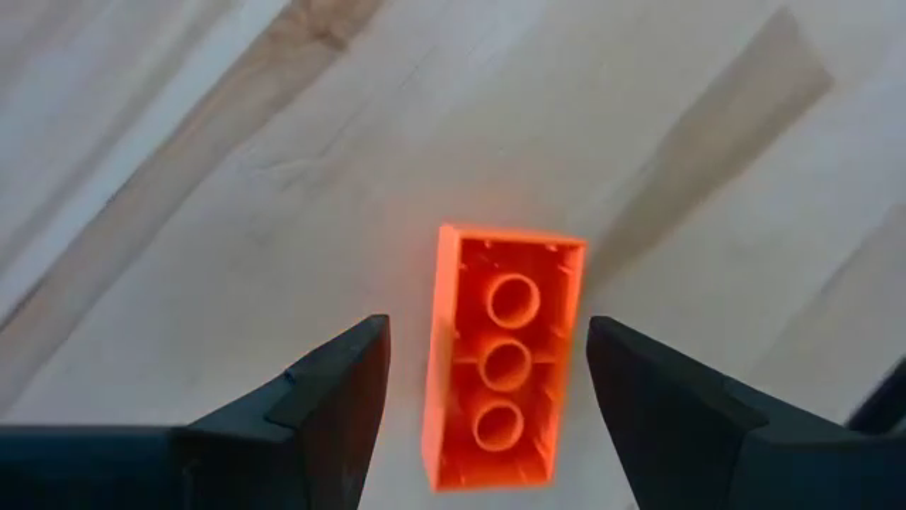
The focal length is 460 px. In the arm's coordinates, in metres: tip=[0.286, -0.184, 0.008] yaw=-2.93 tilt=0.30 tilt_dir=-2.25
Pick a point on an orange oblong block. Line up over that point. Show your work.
Orange oblong block: at (503, 360)
Spot straight below the gripper: (497, 337)
Gap right in the image ≈ 0.003 m
Gap up in the image ≈ -0.007 m
Image right, in the arm's axes = (cos(yaw), sin(yaw)) = (cos(-2.93), sin(-2.93)) = (-0.978, -0.210)
Image up, in the arm's axes = (-sin(yaw), cos(yaw)) = (0.210, -0.978)
Move = gap right · image right + gap up · image up = 0.003 · (-0.978, -0.210) + (-0.007) · (0.210, -0.978) = (-0.004, 0.006) m
Target = tip + move = (0.286, -0.184) + (-0.004, 0.006) = (0.282, -0.178) m
Length of the move = √((-0.004)² + 0.006²) = 0.007 m
Lined up already (within 0.02 m)? 0.007 < 0.02, so yes
